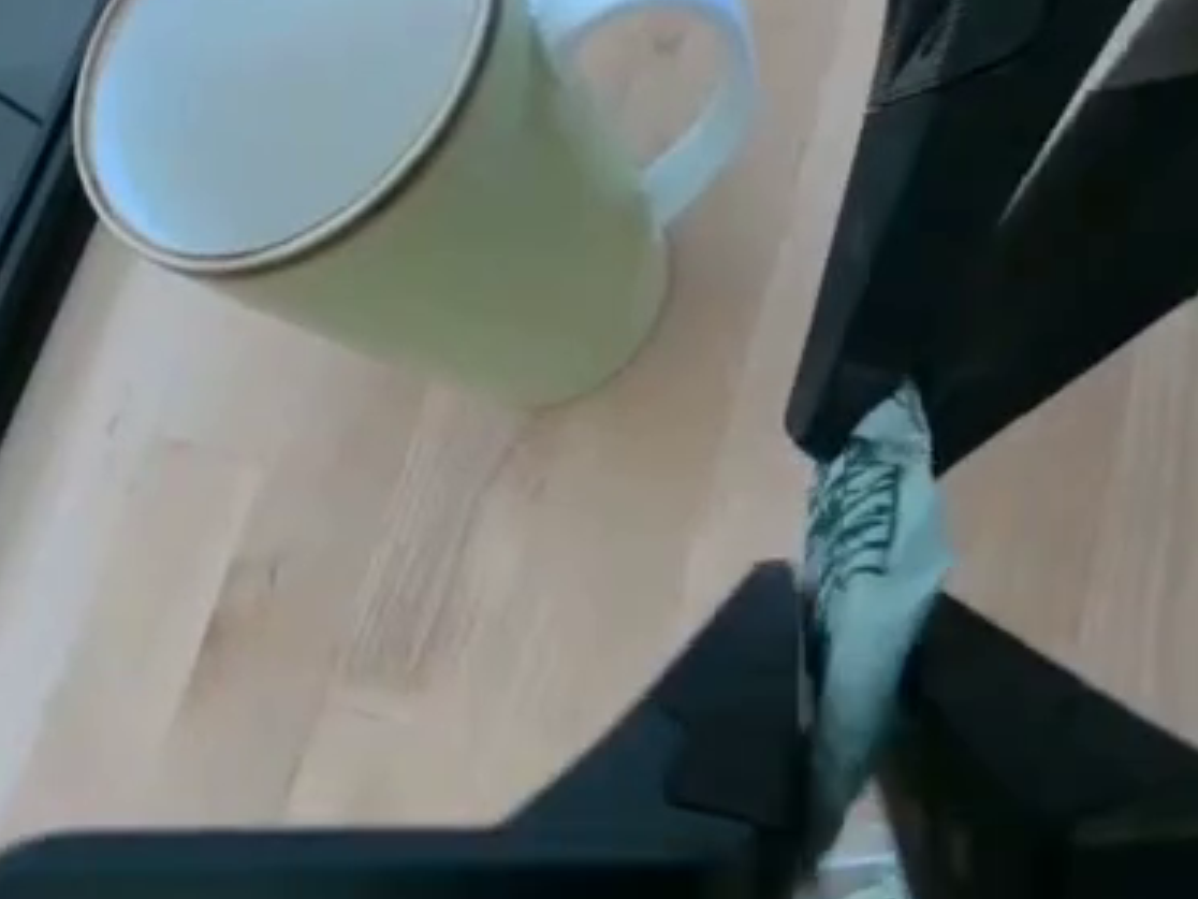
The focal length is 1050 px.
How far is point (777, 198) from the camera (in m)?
0.287
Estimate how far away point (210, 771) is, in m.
0.289
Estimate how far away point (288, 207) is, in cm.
18.2
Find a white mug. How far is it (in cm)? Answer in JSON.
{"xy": [342, 127], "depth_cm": 18.3}
